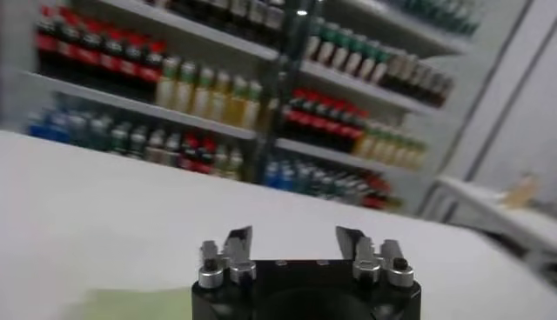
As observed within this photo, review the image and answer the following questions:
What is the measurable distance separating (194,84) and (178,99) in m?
0.09

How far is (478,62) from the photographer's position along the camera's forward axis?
1.44 meters

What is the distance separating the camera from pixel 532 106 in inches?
90.99

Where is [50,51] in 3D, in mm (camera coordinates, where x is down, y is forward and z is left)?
(-412, 1039, 833)

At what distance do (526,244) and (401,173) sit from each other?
2.045 feet

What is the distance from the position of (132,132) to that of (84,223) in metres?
1.02

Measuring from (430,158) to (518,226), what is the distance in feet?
1.88

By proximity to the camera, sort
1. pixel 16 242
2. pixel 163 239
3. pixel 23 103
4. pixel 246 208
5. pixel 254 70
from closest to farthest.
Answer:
pixel 16 242, pixel 163 239, pixel 246 208, pixel 23 103, pixel 254 70

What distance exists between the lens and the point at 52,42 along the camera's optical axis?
1033mm

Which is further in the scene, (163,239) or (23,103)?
(23,103)

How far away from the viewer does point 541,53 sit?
214.0 cm

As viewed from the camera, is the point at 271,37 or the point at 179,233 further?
the point at 271,37

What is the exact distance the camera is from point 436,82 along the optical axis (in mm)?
1471

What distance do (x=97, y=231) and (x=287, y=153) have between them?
4.314ft

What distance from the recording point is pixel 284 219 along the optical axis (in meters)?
0.52

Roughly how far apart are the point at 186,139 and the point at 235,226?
37.64 inches

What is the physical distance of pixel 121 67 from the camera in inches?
43.52

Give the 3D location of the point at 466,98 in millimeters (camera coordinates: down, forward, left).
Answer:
(-338, 1462, -962)

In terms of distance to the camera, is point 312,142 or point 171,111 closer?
point 171,111

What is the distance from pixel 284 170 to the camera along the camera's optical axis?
1.46 meters

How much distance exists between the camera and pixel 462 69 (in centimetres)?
150.7

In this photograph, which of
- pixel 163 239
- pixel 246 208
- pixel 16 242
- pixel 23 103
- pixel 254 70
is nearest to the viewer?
pixel 16 242

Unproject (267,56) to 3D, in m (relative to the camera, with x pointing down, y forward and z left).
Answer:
(-0.460, 1.225, 0.047)
